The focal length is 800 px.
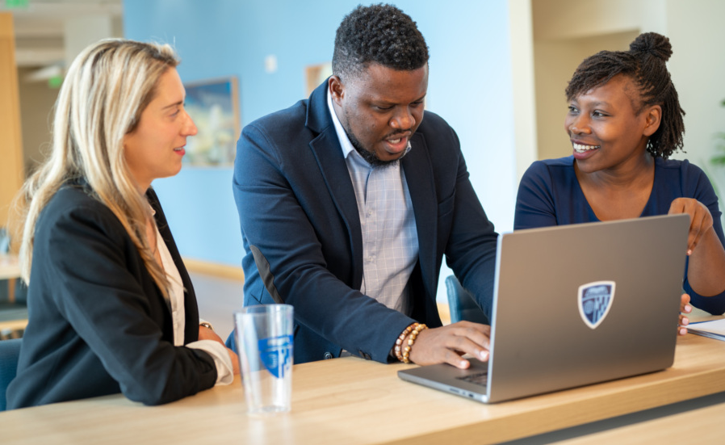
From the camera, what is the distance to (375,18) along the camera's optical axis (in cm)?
179

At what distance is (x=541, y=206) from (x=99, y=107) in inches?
48.4

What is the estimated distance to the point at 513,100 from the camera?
525 cm

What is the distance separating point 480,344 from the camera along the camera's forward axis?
4.68ft

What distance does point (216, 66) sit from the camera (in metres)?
8.54

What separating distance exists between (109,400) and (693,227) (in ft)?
4.26

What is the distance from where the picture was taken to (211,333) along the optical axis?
1719mm

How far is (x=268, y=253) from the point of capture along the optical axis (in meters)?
1.77

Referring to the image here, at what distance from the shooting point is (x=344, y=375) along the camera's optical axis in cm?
146

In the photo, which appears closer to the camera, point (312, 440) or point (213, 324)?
point (312, 440)

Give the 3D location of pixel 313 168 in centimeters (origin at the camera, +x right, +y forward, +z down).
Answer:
(-11, 188, -13)

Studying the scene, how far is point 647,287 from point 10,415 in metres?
1.05

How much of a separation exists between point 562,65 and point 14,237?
566cm

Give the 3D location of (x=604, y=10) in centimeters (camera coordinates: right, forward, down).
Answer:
(181, 597, -159)

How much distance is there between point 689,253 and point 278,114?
41.0 inches

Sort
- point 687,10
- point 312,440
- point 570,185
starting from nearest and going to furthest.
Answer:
point 312,440, point 570,185, point 687,10

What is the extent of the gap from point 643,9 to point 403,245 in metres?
4.35

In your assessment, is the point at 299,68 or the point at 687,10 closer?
the point at 687,10

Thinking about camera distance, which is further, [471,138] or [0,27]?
[0,27]

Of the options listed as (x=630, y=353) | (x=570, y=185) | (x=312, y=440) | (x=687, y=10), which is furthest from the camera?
(x=687, y=10)

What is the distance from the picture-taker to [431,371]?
1.41 meters

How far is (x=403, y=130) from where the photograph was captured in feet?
5.88

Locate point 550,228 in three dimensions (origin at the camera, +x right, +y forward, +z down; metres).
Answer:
(0.27, 1.16, 0.01)
